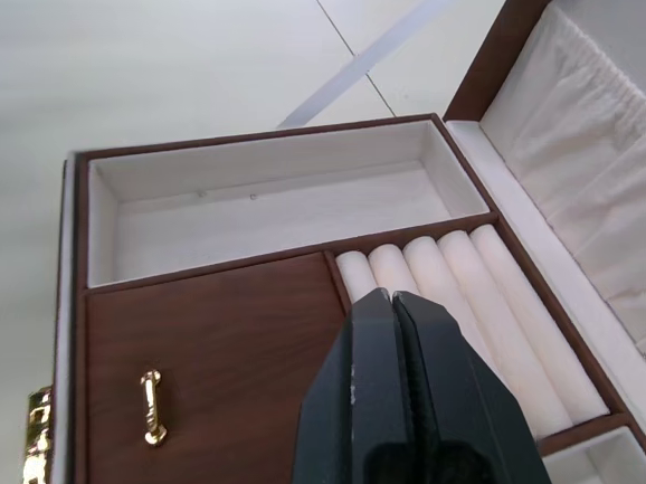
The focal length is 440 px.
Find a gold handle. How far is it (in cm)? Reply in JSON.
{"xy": [154, 435], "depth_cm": 12.0}
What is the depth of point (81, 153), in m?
0.171
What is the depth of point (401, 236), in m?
0.182
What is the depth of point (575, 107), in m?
0.183
